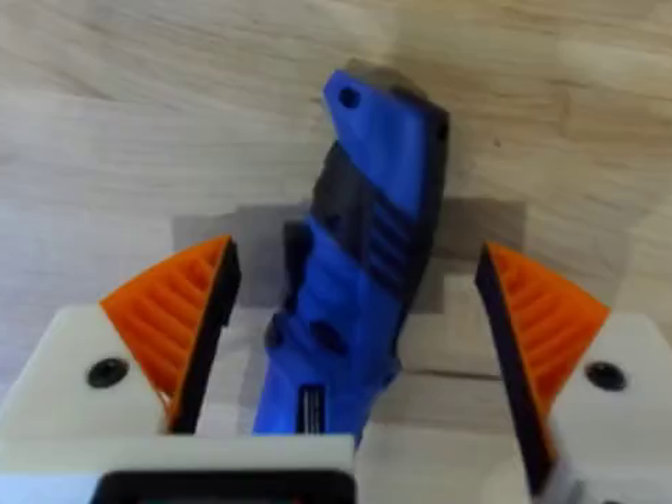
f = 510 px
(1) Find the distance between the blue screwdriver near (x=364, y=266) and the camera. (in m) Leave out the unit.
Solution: 0.183
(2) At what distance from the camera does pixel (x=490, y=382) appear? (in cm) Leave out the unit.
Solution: 24.4
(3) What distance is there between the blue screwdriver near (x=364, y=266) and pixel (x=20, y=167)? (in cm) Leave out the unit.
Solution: 14.7
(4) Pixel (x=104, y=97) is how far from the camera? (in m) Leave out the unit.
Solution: 0.200
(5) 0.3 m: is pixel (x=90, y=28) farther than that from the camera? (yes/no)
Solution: no
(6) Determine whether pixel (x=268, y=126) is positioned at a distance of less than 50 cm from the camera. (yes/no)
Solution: yes
